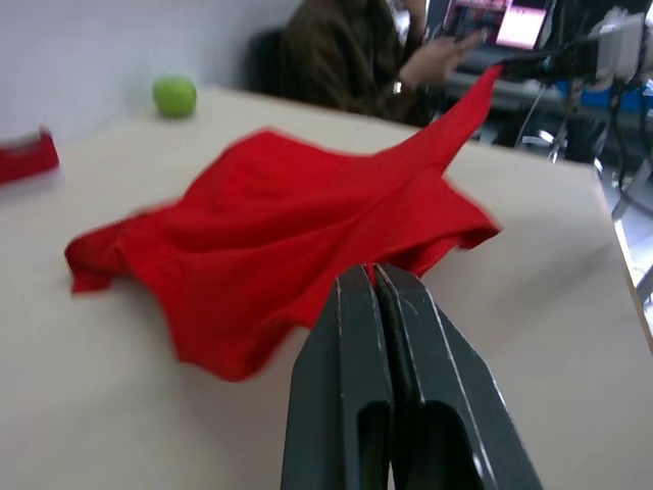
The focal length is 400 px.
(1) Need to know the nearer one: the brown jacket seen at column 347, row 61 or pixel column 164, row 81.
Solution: Pixel column 164, row 81
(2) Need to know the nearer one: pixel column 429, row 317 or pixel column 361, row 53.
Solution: Pixel column 429, row 317
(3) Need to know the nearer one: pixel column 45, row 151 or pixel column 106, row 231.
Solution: Pixel column 106, row 231
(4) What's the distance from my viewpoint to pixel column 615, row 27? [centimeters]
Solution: 37 centimetres
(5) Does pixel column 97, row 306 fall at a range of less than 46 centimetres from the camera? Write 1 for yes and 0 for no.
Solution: 1
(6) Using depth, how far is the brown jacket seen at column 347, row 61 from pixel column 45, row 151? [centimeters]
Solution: 73 centimetres
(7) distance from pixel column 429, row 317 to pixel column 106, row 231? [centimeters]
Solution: 38 centimetres
